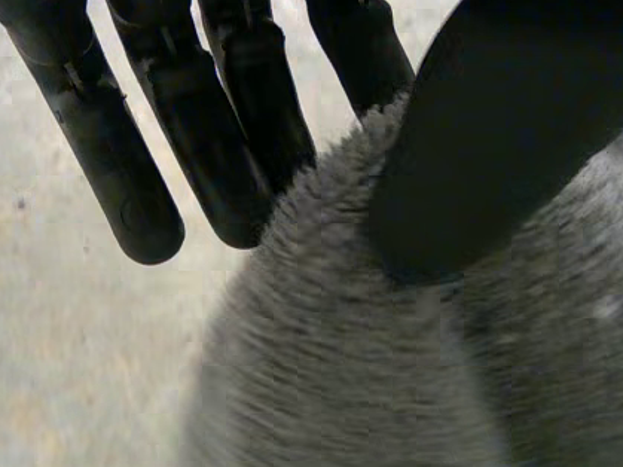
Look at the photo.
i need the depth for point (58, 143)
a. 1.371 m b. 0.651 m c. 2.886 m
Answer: b
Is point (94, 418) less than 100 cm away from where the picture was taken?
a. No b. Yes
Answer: b
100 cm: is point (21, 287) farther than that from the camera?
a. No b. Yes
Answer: a
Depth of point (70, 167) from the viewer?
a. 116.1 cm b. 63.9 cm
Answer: b
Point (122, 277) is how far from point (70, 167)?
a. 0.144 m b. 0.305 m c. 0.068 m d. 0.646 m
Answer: a
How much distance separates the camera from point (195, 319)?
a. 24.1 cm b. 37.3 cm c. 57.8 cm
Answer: c
